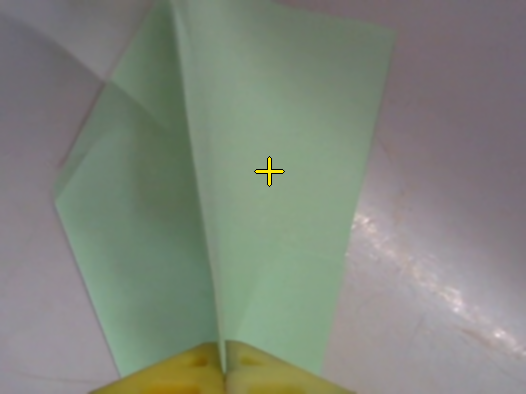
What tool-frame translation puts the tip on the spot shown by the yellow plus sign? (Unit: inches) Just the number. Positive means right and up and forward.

[+0.6, +1.3, +2.1]

